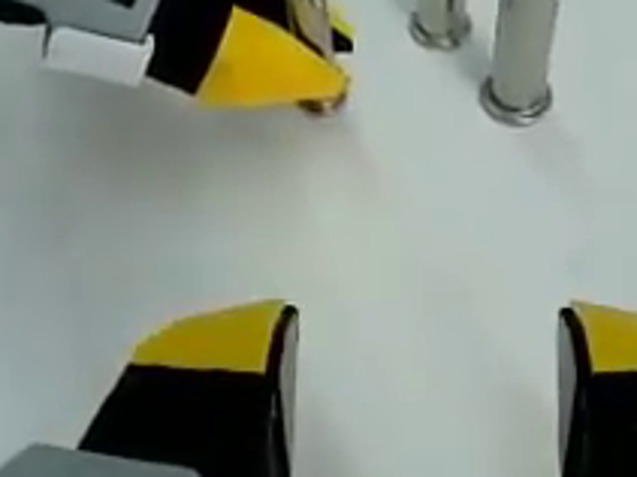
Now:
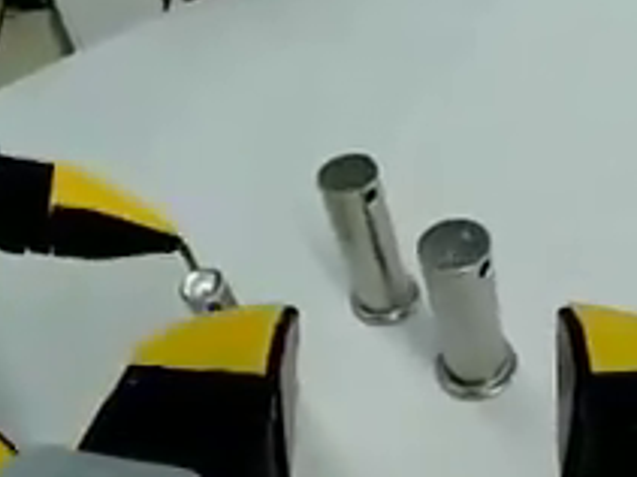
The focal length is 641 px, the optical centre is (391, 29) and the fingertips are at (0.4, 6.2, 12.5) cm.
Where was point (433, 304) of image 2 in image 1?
[497, 25]
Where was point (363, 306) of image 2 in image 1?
[422, 30]
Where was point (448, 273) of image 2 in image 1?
out of view
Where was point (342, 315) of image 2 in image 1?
[400, 40]
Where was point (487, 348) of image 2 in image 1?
[530, 83]
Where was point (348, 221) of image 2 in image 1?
out of view
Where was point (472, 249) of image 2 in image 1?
out of view
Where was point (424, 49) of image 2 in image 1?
out of view
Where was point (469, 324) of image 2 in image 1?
[520, 55]
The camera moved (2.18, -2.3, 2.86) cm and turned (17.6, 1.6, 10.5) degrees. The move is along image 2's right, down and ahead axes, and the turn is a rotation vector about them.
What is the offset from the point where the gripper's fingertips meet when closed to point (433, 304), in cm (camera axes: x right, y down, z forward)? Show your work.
Same point in image 1: (497, 25)
Lens distortion: too large to triangulate
Estimated depth ≈ 16.4 cm
Right of the camera ≈ 1.1 cm
Down from the camera ≈ 7.5 cm
From the fingertips = (right, down, depth) - fingertips = (1.1, 7.5, 16.4) - (0.4, 6.2, 12.5) = (0.7, 1.3, 3.9) cm
If I closed now, would that point be between the fingertips? no
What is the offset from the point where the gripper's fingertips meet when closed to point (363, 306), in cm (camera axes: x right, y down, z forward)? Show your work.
Same point in image 1: (422, 30)
Lens distortion: too large to triangulate
Estimated depth ≈ 21.3 cm
Right of the camera ≈ -1.0 cm
Down from the camera ≈ 9.9 cm
From the fingertips = (right, down, depth) - fingertips = (-1.0, 9.9, 21.3) - (0.4, 6.2, 12.5) = (-1.4, 3.7, 8.8) cm
If I closed now, would that point be between the fingertips? no
